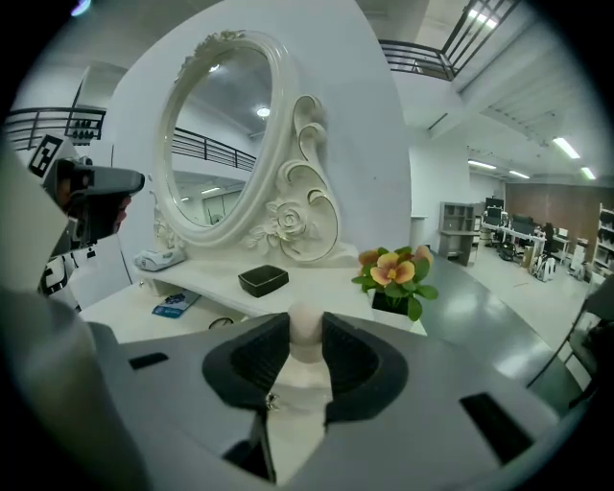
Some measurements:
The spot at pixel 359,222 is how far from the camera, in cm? 27.0 centimetres
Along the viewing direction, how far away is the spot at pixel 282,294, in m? 0.201 metres
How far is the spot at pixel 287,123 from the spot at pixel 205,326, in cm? 42.4 centimetres
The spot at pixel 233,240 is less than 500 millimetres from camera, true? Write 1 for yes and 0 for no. 1
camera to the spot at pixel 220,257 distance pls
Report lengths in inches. 13.7 inches
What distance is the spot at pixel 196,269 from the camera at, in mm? 309 millimetres
